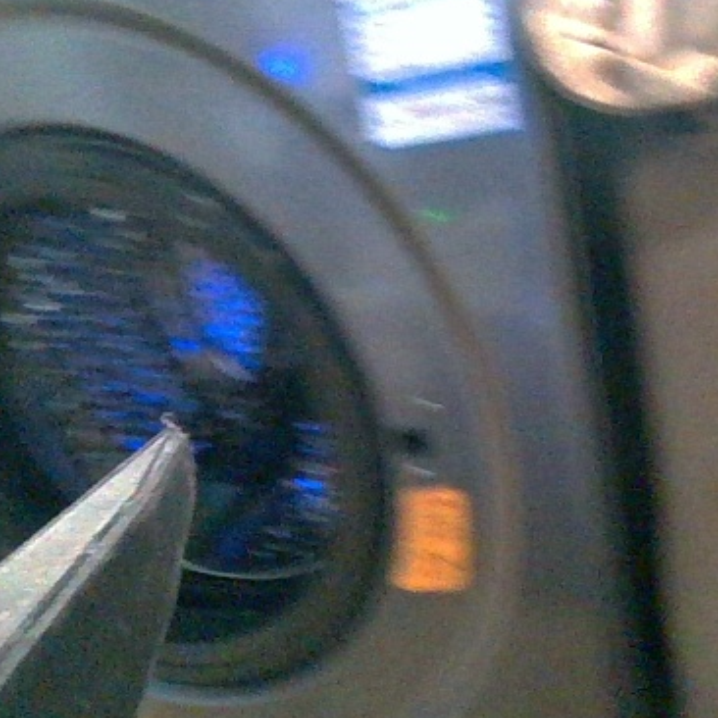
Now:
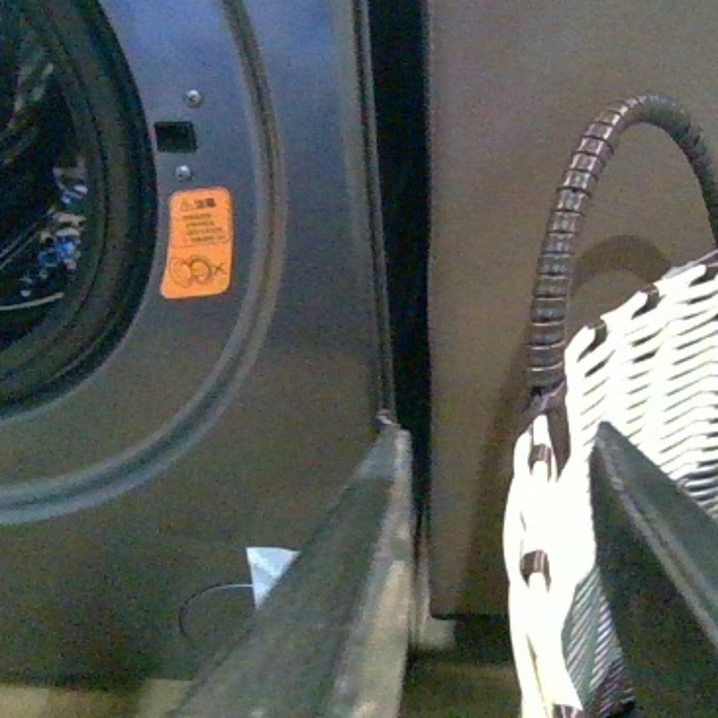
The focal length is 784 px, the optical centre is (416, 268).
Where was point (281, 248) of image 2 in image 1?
[516, 546]
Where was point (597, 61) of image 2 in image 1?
out of view
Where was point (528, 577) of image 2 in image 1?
out of view
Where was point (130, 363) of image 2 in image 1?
[378, 651]
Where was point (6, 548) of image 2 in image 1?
out of view
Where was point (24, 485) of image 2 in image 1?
out of view
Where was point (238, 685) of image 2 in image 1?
on the gripper
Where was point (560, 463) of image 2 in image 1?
out of view
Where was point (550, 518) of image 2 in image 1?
out of view
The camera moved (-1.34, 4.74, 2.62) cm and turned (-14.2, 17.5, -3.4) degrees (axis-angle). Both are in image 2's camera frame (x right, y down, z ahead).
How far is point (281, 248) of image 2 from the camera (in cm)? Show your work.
In image 1: (516, 546)
Lens distortion: small
Corrected for the turn = (516, 546) rotated by (14.2, -17.5, 3.4) degrees = (264, 340)
Disparity in y = 340 - 248 = 92 px
Pixels from centre = 340 - 268 = 72 px
Depth = (focal length * move down - pixels from centre * move ahead) / disparity = (784 * 4.74 - 72 * 2.62) / 92 = (3716.16 - 188.64) / 92 = 3527.52 / 92 = 38.3 cm
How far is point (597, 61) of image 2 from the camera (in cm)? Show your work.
In image 1: out of view, so can't triangulate
Depth by eye: about 33.9 cm
